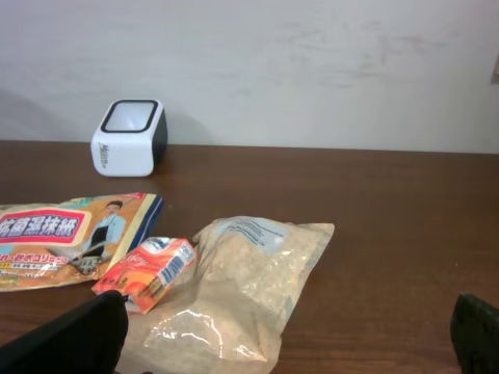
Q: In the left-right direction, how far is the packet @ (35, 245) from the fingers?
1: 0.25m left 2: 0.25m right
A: 1
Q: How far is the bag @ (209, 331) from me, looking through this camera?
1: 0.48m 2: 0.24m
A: 2
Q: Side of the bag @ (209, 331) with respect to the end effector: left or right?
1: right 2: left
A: 2
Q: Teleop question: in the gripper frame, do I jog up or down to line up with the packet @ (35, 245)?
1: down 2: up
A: 1
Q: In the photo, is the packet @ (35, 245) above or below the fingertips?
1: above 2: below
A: 1
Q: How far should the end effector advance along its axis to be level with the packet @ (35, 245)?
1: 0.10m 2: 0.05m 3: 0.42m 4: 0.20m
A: 4
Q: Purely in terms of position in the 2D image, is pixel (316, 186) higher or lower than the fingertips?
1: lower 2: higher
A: 2
